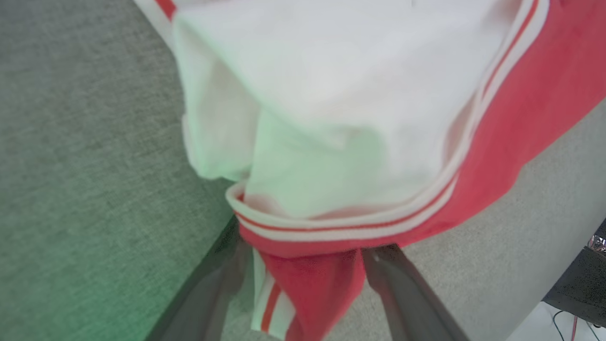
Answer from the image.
Q1. Answer this for the image: the spot at (163, 235) closer to the camera than the spot at (548, 254)? Answer yes or no.
A1. Yes

Q2. Is the spot at (599, 135) less than 10cm out from the lens? Answer yes or no.
A2. No

Q3. Please tell me whether the spot at (536, 215) or the spot at (107, 231) is farther from the camera.
A3. the spot at (536, 215)

Q4. Give the 3D distance separating the spot at (540, 256) and the spot at (599, 135). Round it.
A4. I get 10cm.

Q5. The spot at (540, 256): less than 10cm from camera? Answer yes or no.
A5. No

Q6. Give the 3D distance separating the spot at (536, 215) and the spot at (548, 254). Round it.
A6. I get 5cm.

